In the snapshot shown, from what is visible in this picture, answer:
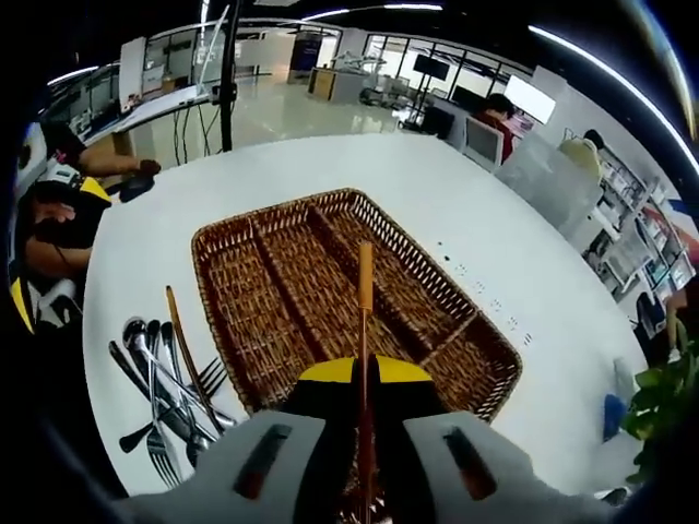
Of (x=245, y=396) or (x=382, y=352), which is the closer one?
(x=245, y=396)

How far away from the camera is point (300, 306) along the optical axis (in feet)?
0.815

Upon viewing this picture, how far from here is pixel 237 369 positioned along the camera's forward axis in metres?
0.184

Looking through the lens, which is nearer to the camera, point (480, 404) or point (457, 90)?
point (480, 404)

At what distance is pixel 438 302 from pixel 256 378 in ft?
0.774

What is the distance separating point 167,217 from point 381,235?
0.373 m

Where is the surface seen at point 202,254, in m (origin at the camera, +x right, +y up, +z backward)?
(-0.204, -0.001, -0.243)

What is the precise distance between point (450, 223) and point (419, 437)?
43.2cm

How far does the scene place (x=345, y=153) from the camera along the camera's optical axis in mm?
547

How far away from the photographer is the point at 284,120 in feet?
9.358

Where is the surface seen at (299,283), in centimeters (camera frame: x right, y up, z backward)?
(-7.5, -3.5, -27.0)

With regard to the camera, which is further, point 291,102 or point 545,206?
point 291,102

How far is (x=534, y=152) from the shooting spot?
2.350 feet

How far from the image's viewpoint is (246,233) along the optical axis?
28.3 cm

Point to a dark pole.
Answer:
(227, 66)

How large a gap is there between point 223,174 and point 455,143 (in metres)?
3.915

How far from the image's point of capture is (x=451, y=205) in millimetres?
486

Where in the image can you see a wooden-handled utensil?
(365,289)

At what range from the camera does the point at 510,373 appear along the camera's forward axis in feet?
0.665
